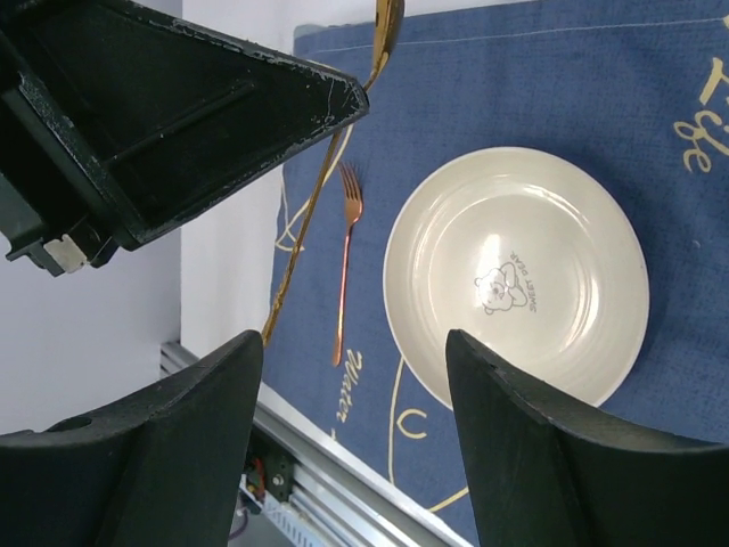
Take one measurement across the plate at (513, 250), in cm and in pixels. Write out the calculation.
Physical span ~ 19.6 cm
Edge pixels: (383, 279), (646, 275)
Span in the image = sqrt((646 - 383)**2 + (279 - 275)**2) = 263 px
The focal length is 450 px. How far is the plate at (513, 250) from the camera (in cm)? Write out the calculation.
Depth = focal length * physical span / span in the image = 450 * 19.6 / 263 = 33.5 cm
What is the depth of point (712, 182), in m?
0.24
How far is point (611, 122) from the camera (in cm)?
27.2
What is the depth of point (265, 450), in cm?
58.3
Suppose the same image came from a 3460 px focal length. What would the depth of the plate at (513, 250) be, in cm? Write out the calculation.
Depth = focal length * physical span / span in the image = 3460 * 19.6 / 263 = 257.9 cm
